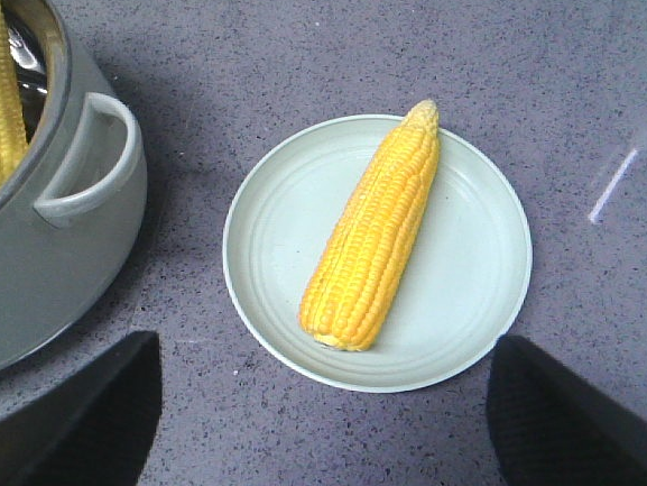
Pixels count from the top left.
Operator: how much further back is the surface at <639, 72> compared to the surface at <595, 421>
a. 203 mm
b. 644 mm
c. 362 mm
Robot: c
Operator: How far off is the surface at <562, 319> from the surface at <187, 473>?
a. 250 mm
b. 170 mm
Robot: a
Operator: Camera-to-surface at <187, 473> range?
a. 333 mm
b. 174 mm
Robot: a
